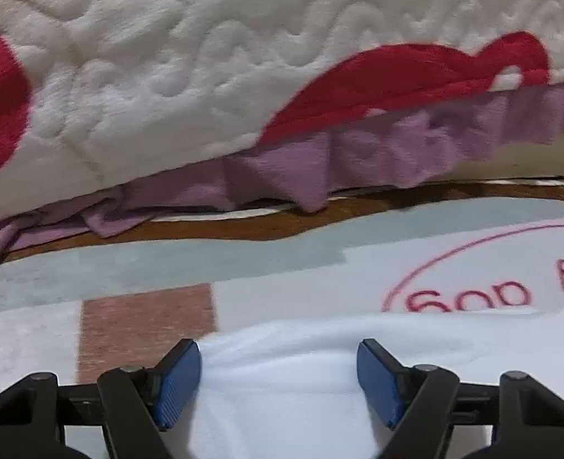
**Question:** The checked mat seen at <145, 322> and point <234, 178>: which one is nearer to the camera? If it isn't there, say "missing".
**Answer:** checked mat seen at <145, 322>

